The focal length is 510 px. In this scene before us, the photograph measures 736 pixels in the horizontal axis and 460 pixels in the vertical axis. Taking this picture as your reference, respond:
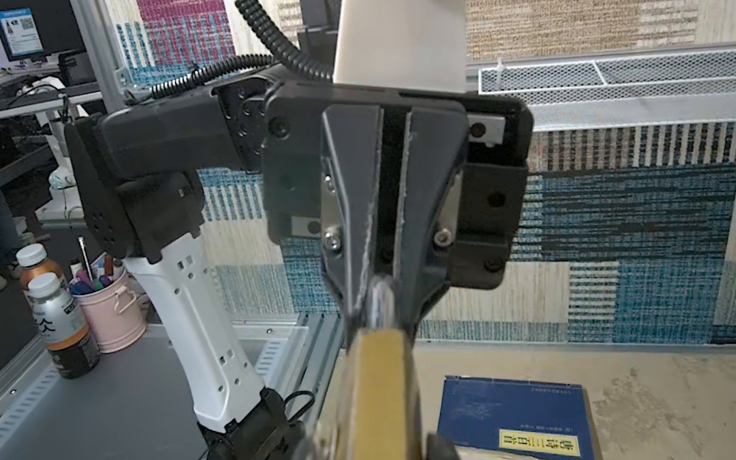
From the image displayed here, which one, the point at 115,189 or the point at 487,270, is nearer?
the point at 487,270

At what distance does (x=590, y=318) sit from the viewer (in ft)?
2.719

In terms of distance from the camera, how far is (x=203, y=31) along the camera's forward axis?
71.7 cm

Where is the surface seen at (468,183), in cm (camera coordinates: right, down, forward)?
(4.0, -1.8, 20.3)

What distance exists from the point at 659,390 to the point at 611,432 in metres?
0.102

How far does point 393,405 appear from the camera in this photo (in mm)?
84

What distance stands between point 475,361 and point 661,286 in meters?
0.298

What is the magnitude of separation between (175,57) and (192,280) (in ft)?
1.259

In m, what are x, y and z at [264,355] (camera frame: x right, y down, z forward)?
(-0.168, 0.187, 0.862)

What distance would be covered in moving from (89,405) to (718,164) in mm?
963

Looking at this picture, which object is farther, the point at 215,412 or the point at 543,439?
the point at 543,439

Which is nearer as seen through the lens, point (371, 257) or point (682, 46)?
point (371, 257)

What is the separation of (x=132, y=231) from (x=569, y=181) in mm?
566

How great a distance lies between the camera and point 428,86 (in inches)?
7.05

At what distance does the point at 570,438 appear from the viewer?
0.644m

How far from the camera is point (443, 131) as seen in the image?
166 mm

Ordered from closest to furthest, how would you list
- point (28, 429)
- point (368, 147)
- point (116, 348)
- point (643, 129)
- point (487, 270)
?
point (368, 147)
point (487, 270)
point (643, 129)
point (28, 429)
point (116, 348)

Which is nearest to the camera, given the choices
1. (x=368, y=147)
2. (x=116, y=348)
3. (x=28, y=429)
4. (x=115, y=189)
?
(x=368, y=147)

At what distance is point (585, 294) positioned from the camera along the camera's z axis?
0.811 metres

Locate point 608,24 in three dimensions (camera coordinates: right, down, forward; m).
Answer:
(0.300, -0.241, 0.620)

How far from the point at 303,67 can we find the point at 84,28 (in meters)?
0.606

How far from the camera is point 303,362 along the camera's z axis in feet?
2.736

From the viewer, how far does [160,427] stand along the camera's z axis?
2.511 feet
